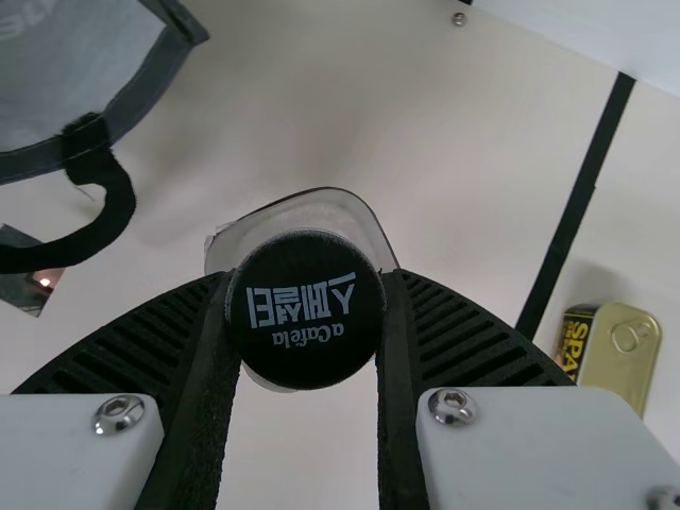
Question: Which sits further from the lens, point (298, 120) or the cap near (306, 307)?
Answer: That's point (298, 120).

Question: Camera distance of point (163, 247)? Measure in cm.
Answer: Somewhere near 36.9 centimetres.

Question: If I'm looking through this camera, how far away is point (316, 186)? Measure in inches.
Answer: Somewhere near 14.9 inches.

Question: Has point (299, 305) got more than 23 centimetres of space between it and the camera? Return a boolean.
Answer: false

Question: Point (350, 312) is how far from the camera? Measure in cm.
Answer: Point (350, 312) sits about 9.7 centimetres away.

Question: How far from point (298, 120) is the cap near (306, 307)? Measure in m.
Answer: My estimate is 0.321 metres.

